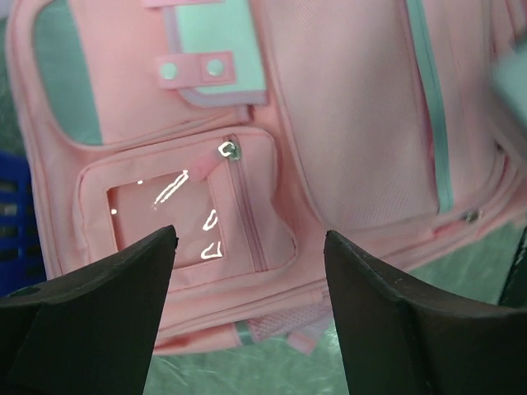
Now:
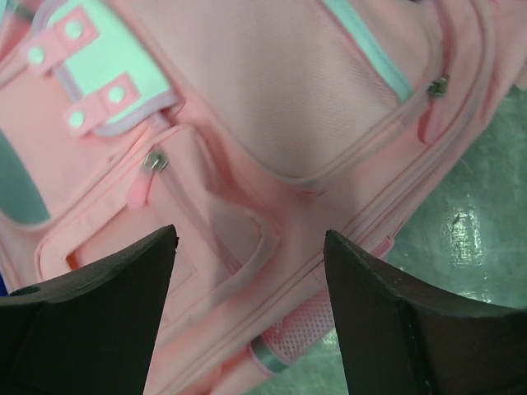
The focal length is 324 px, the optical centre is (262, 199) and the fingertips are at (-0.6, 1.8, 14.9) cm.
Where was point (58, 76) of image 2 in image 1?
[165, 16]
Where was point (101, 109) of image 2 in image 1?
[196, 74]
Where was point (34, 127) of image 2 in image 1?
[119, 52]
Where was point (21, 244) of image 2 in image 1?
[59, 153]
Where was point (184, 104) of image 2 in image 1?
[267, 106]
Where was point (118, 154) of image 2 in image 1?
[195, 121]
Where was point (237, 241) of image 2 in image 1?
[273, 250]
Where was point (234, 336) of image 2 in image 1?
[232, 313]
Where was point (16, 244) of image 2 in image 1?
[53, 150]
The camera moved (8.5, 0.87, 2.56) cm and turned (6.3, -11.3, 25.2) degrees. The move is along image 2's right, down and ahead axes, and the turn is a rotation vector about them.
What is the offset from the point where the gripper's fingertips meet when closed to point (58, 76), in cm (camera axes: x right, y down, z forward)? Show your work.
Same point in image 1: (165, 16)
Lens distortion: small
With the camera's turn undone = (165, 16) rotated by (-6.3, 11.3, -25.2) degrees = (179, 107)
Parallax in x = 179 − 58 = 121 px
Pixels from centre = 179 − 262 = -83 px
Depth = (focal length × move right − pixels from centre × move ahead) ÷ parallax = (324 × 8.5 − (-83) × 2.56) ÷ 121 = (2754 − (-212.48)) ÷ 121 = 2966.48 ÷ 121 = 24.5 cm
Right of the camera ≈ -15.7 cm
Down from the camera ≈ -9.5 cm
From the fingertips = (right, down, depth) − fingertips = (-15.7, -9.5, 24.5) − (-0.6, 1.8, 14.9) = (-15.1, -11.3, 9.6) cm
Between the fingers? no
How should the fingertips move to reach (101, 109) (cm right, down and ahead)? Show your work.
Same point in image 1: (196, 74)
Lens distortion: small
With the camera's turn undone = (196, 74) rotated by (-6.3, 11.3, -25.2) degrees = (224, 139)
Parallax in x = 224 − 101 = 123 px
Pixels from centre = 224 − 262 = -38 px
Depth = (focal length × move right − pixels from centre × move ahead) ÷ parallax = (324 × 8.5 − (-38) × 2.56) ÷ 123 = (2754 − (-97.28)) ÷ 123 = 2851.28 ÷ 123 = 23.2 cm
Right of the camera = (x − centre x) × depth ÷ focal length = (101 − 262) × 23.2 ÷ 324 = -11.5 cm
Down from the camera = (y − centre y) × depth ÷ focal length = (109 − 199) × 23.2 ÷ 324 = -6.4 cm
From the fingertips = (right, down, depth) − fingertips = (-11.5, -6.4, 23.2) − (-0.6, 1.8, 14.9) = (-10.9, -8.2, 8.3) cm
Between the fingers? no
